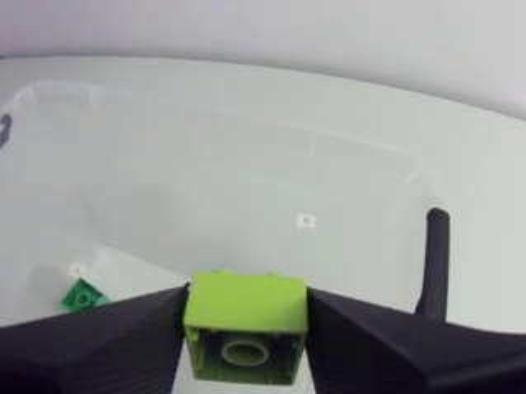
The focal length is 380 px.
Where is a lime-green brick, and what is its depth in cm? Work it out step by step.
Pixel: (246, 332)
Edges: (183, 324), (305, 332)
Span in pixels = √((305 − 183)² + (332 − 324)²) = 122 px
Actual span ≈ 3.9 cm
Depth = focal length × actual span / span in pixels = 380 × 3.9 / 122 = 12.1 cm
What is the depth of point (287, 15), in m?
0.486
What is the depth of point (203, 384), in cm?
27.4
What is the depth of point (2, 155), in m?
0.225
